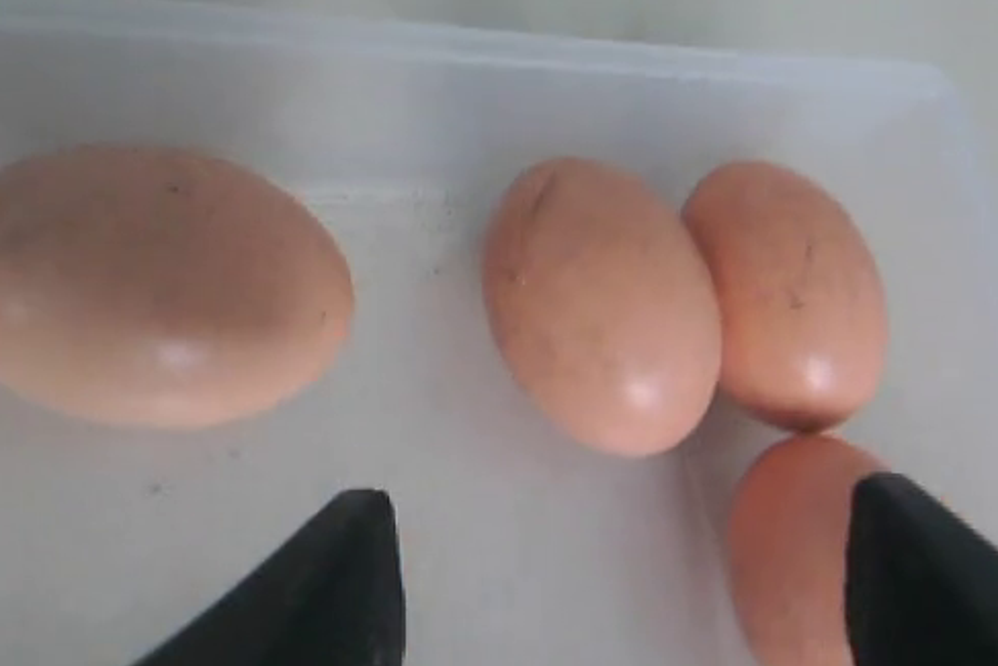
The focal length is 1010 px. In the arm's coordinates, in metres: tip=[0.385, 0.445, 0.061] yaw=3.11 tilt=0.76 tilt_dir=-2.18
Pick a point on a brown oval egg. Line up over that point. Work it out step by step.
Brown oval egg: pixel (146, 285)
Where the gripper would land: (405, 551)
Error right in the image ≈ -0.053 m
Error up in the image ≈ 0.034 m
Image right, in the arm's axes = (cos(yaw), sin(yaw)) = (cos(3.11), sin(3.11)) = (-1.000, 0.032)
Image up, in the arm's axes = (-sin(yaw), cos(yaw)) = (-0.032, -1.000)
Move = error right × image right + error up × image up = -0.053 × (-1.000, 0.032) + 0.034 × (-0.032, -1.000) = (0.052, -0.036) m
Goal = tip + move = (0.385, 0.445) + (0.052, -0.036) = (0.437, 0.409) m
Distance to move = √(0.052² + (-0.036)²) = 0.063 m
Lined up already (within 0.02 m)? 0.063 ≥ 0.02, so no
